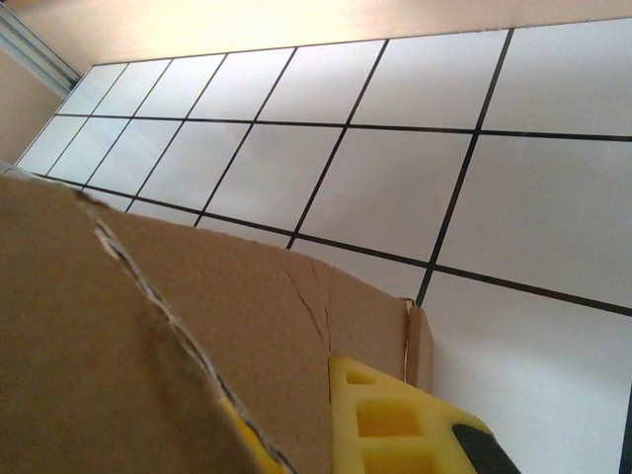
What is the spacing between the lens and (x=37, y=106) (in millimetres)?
639

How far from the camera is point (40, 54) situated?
61.2cm

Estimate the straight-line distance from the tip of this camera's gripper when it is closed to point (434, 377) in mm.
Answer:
126

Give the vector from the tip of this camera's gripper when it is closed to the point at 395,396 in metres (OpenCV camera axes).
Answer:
(0.013, -0.005, -0.021)

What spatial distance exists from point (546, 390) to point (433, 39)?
272 mm

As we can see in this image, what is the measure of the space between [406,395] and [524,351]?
0.14 m

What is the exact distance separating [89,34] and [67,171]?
0.683 ft

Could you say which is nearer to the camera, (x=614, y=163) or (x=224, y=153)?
(x=614, y=163)

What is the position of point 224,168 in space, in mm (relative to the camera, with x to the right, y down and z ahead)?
(-81, -65, 349)

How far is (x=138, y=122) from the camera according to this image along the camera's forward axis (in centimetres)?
45.7

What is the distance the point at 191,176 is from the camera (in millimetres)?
364

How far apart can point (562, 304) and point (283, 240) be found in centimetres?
17.4

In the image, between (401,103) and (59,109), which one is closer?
(401,103)

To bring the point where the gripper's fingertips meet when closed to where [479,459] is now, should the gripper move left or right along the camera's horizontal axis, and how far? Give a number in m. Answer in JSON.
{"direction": "right", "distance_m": 0.020}

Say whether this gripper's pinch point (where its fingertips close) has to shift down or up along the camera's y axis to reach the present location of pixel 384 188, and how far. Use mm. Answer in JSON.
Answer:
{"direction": "up", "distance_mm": 71}

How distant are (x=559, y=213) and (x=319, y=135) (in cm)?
18.3

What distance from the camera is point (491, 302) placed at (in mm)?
205

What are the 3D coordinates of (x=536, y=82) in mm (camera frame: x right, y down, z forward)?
(146, -105, 256)

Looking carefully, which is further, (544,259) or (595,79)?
(595,79)

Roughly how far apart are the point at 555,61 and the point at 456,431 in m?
0.28

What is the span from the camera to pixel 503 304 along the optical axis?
202 millimetres

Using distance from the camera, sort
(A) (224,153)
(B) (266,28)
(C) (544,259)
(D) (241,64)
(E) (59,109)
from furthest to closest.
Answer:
(E) (59,109) > (D) (241,64) > (B) (266,28) > (A) (224,153) > (C) (544,259)

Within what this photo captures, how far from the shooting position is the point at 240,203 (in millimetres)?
319

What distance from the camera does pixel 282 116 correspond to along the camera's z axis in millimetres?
349

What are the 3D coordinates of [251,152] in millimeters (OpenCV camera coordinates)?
(-57, -78, 344)

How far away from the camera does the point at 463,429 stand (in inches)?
2.39

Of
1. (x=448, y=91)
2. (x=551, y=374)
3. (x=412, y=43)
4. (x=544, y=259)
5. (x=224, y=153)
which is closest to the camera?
(x=551, y=374)
